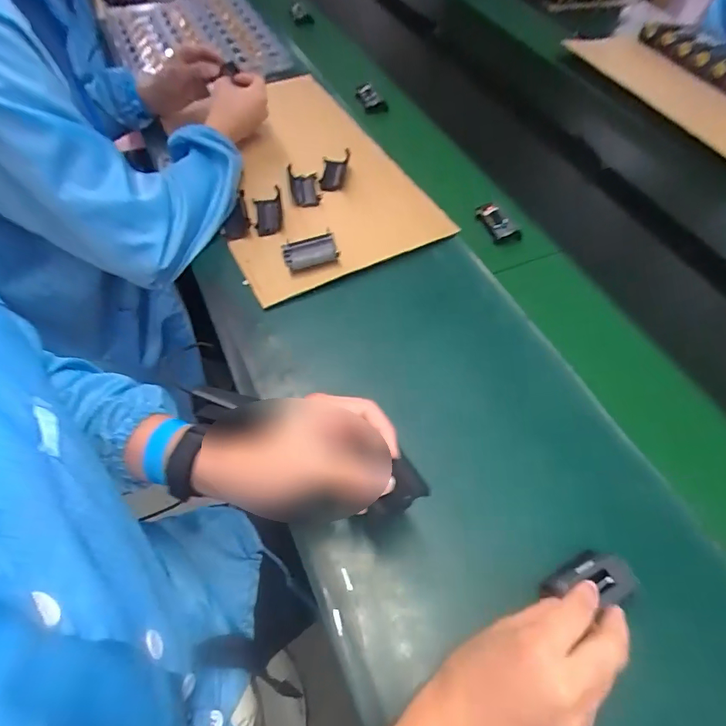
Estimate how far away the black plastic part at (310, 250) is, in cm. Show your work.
Edges: (283, 260), (336, 246)
True size ≈ 7.3 cm
Size in pixels = √((336 - 283)² + (260 - 246)²) = 55 px
Focal length ≈ 460 px
Distance from the camera = focal length · true size / size in pixels = 460 · 7.3 / 55 = 61.1 cm
